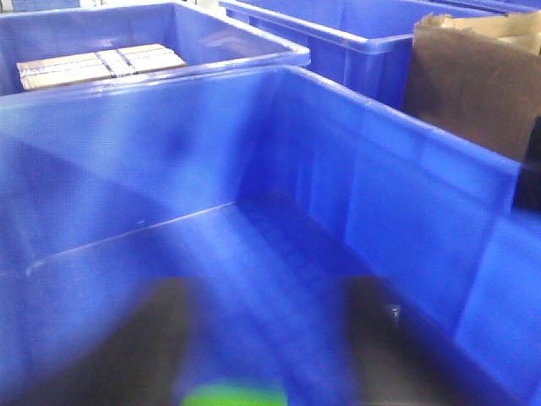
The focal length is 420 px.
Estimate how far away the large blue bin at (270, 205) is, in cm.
41.2
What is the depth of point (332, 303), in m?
0.379
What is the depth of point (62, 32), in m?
0.778
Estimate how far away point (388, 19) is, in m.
0.850
